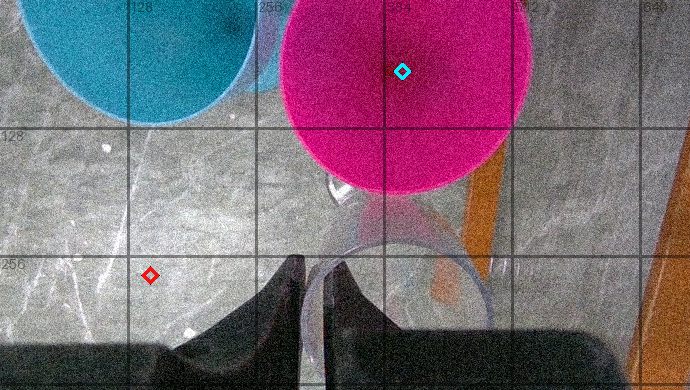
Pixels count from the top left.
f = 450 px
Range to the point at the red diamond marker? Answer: Approximately 0.353 m.
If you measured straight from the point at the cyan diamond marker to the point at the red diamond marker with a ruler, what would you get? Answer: ~0.263 m
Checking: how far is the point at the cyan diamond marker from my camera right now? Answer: Depth: 0.199 m.
